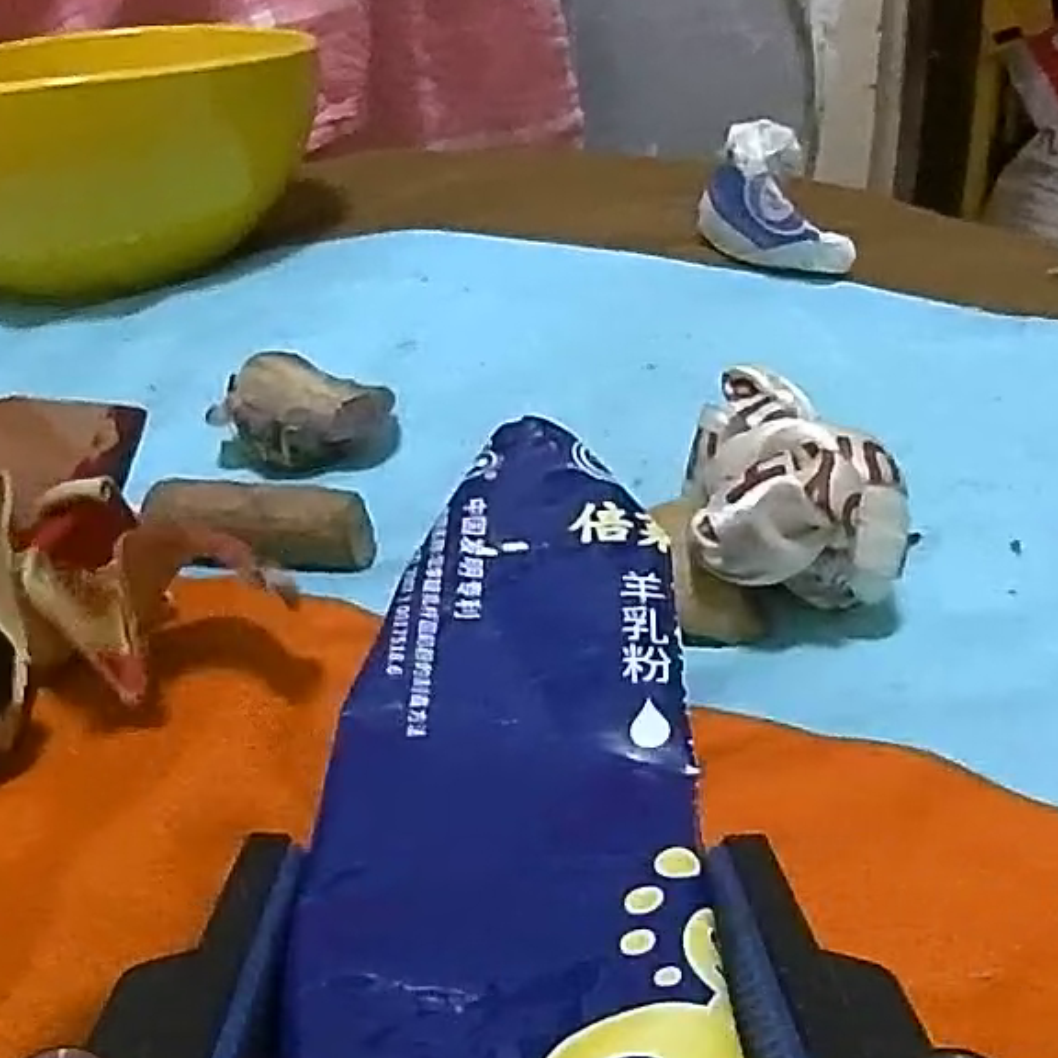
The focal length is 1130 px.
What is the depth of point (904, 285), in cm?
25.4
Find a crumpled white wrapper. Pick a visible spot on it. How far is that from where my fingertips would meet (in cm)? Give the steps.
Where the fingertips would meet: pixel (497, 882), depth ~ 12.9 cm
Crumpled white wrapper: pixel (798, 507), depth ~ 16.3 cm
Ahead = object depth - fingertip depth = 16.3 - 12.9 = 3.4 cm
Right of the fingertips ~ 4.5 cm
Down from the fingertips ~ -4.6 cm
Distance = sqrt(ahead**2 + right**2 + down**2) = sqrt(3.4**2 + 4.5**2 + (-4.6)**2) = 7.3 cm
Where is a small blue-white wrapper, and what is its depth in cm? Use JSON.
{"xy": [770, 204], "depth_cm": 25.3}
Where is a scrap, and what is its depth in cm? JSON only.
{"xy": [81, 581], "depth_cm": 14.2}
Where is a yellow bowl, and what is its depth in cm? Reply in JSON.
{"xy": [100, 158], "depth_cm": 26.2}
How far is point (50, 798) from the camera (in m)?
0.134
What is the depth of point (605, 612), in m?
0.151
